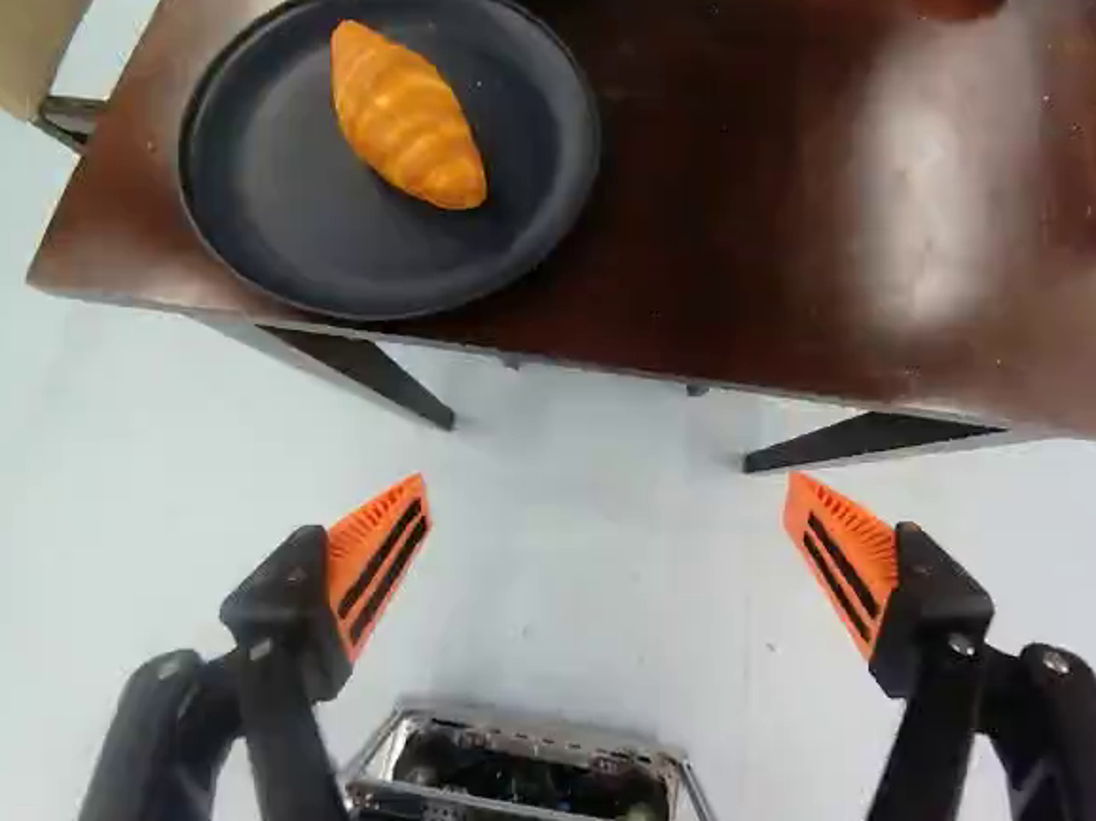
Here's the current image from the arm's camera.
What would you say the width of the croissant at [401, 114] is? (in mm) Roughly is fine.
around 62 millimetres

What would the croissant at [401, 114] measure tip to tip? (in mm) Roughly is fine.
around 124 millimetres

How far off is the croissant at [401, 114] from whoever took this picture? (in mm) Roughly is fine.
around 244 millimetres

